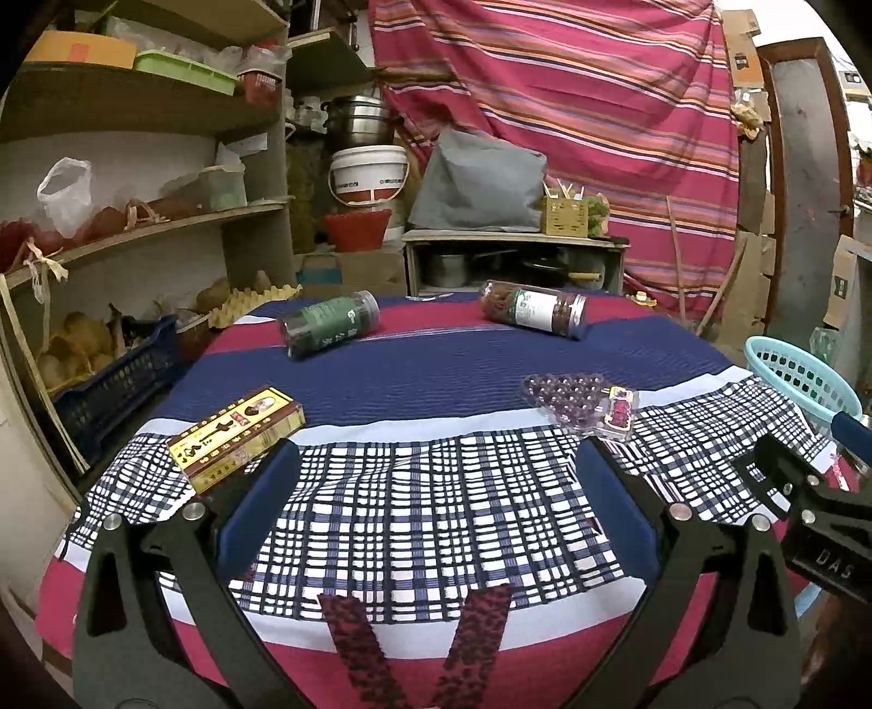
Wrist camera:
estimated width of the brown jar located at (540, 308) (mm): 54
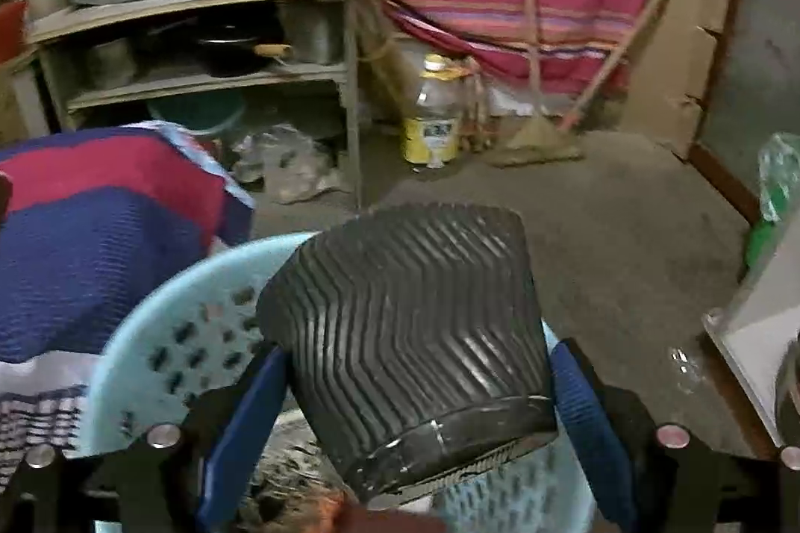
estimated width of the plastic bottle (mm): 132
